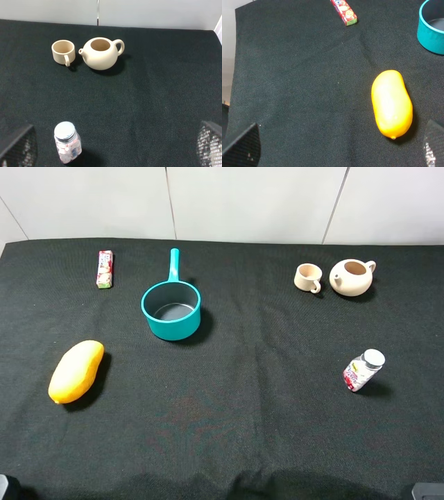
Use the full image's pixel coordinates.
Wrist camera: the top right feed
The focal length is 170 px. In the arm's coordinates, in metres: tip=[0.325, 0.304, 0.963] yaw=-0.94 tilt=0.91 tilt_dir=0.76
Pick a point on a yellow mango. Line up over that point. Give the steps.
Yellow mango: pixel (392, 103)
Where the gripper would land: (353, 163)
Gap right in the picture ≈ 0.067 m
Gap up in the picture ≈ 0.082 m
Picture right, in the arm's axes = (cos(yaw), sin(yaw)) = (cos(-0.94), sin(-0.94)) = (0.590, -0.808)
Picture up, in the arm's axes = (-sin(yaw), cos(yaw)) = (0.808, 0.590)
Move = gap right * picture right + gap up * picture up = 0.067 * (0.590, -0.808) + 0.082 * (0.808, 0.590) = (0.106, -0.006) m
New position = tip + move = (0.325, 0.304) + (0.106, -0.006) = (0.431, 0.298) m
Length of the move = sqrt(0.106^2 + (-0.006)^2) = 0.106 m
Lined up already (within 0.02 m)? 0.106 >= 0.02, so no
